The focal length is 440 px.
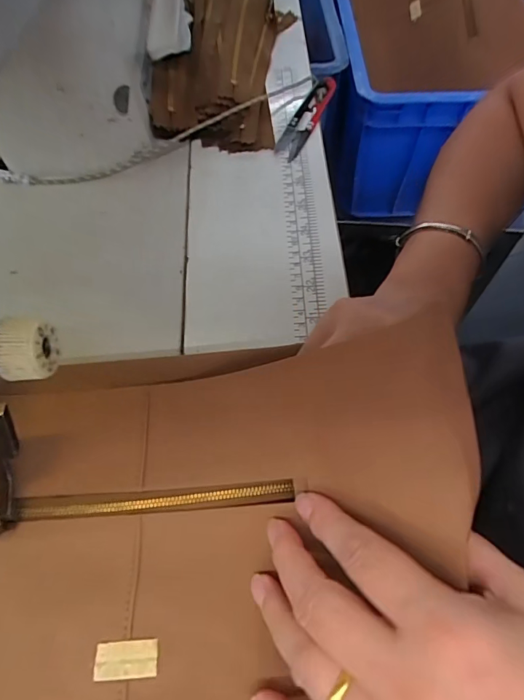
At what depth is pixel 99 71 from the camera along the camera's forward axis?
0.298 meters

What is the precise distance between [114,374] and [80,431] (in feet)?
0.125

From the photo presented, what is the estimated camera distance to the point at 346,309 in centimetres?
23.8

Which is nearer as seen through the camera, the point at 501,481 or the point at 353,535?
the point at 353,535

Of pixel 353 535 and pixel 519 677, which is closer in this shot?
pixel 519 677

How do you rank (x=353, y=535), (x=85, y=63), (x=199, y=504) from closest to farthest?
(x=353, y=535) < (x=199, y=504) < (x=85, y=63)

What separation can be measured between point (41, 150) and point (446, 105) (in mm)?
447

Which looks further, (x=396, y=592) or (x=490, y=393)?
(x=490, y=393)

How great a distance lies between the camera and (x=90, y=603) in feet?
0.696

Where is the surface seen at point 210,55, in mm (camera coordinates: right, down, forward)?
(-44, -258, 394)

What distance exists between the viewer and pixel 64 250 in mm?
330

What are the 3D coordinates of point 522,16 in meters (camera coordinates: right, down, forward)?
(0.458, -0.585, 0.761)

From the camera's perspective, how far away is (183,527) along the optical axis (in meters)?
0.228

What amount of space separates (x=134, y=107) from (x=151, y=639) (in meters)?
0.342

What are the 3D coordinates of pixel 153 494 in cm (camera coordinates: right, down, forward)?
(-5.8, 7.8, 23.7)

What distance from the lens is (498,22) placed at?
0.727 metres

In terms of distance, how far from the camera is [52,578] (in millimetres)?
219

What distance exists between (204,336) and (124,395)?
0.200 feet

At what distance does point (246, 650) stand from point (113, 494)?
3.98 inches

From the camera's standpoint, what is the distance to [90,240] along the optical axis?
33.1 centimetres

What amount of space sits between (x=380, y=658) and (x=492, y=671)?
1.39 inches

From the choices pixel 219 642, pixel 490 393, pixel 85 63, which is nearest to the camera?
pixel 219 642

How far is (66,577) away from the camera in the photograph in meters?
0.219
